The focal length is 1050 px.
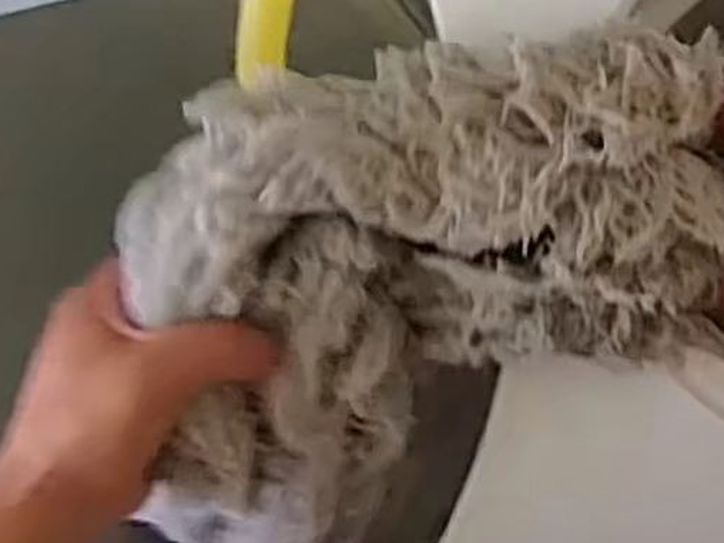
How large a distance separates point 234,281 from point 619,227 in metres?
0.138

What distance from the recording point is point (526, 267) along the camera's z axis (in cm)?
38.4

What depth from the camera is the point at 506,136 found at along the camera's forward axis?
0.381m

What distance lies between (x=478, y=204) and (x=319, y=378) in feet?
0.281

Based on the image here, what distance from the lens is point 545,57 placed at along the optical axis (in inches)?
15.19

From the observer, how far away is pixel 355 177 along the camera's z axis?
0.374 metres

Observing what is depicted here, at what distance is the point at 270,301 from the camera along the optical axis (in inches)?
15.40

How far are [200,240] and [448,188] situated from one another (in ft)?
0.283

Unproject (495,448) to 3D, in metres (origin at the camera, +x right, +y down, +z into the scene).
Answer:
(0.055, 0.070, 0.427)

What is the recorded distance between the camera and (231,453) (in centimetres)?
40.4

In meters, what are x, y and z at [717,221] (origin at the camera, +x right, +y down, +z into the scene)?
(0.136, -0.018, 0.386)

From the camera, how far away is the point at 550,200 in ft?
1.223

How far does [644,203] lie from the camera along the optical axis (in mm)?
379

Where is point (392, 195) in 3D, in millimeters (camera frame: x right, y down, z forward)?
(12, -27, 379)

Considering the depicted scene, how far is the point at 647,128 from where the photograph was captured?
1.241 ft

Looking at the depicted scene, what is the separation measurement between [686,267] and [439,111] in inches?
4.49
